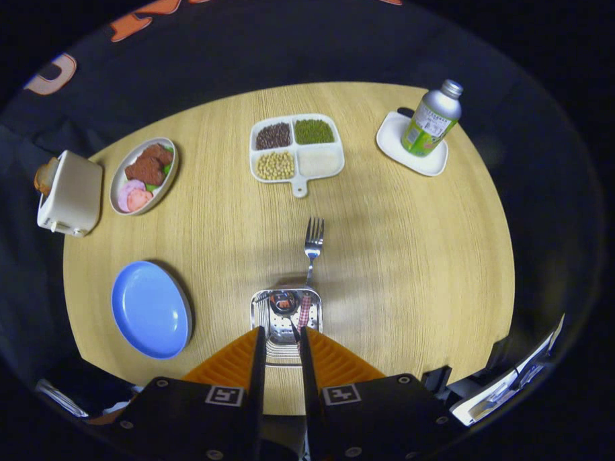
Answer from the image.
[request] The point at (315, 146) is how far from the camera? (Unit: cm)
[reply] Around 35.2cm.
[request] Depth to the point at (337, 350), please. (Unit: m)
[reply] I'd estimate 0.105m.
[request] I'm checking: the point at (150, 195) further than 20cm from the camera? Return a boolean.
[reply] true
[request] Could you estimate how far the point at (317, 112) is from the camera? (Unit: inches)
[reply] Roughly 15.3in.
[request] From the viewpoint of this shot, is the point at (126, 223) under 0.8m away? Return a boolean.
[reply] true
